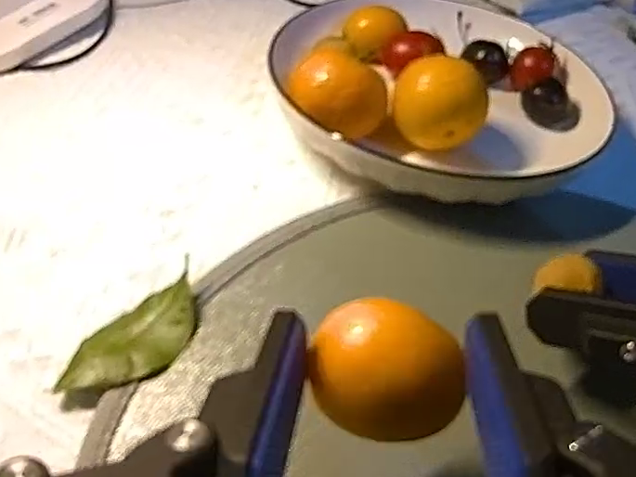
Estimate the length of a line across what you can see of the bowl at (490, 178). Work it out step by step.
Physical size ≈ 16.9 cm
Opposite edges: (269, 70), (613, 130)
Apparent size = √((613 - 269)² + (130 - 70)²) = 349 px
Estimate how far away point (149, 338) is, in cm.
17.3
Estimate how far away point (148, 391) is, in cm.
16.1
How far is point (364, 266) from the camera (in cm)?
21.4
